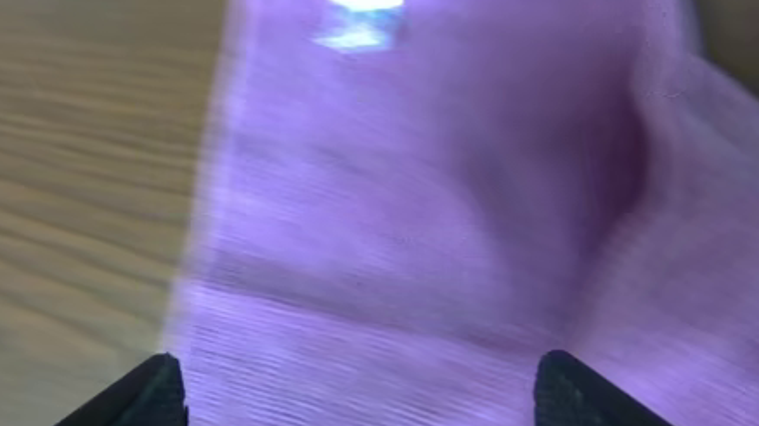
How far forward is the purple cloth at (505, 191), measured from the fingertips along where the gripper points?
About 0.097 meters along the axis.
How far do the fingertips need to slide left or right to match up with the purple cloth?
About 0.050 meters to the right, I think.
